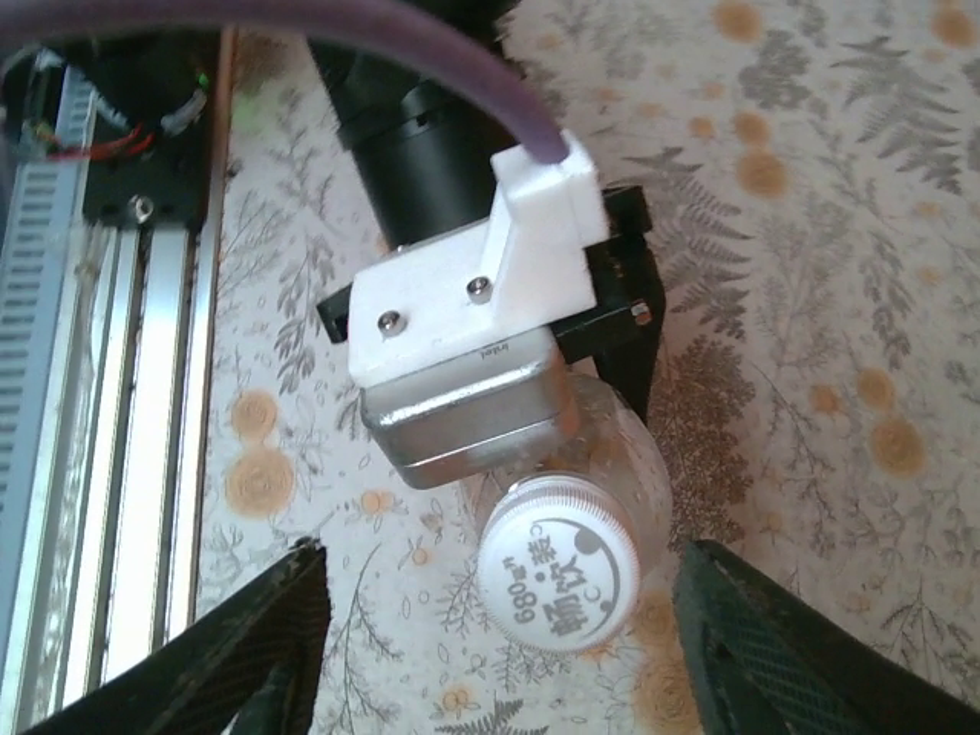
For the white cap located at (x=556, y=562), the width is 2.8 cm.
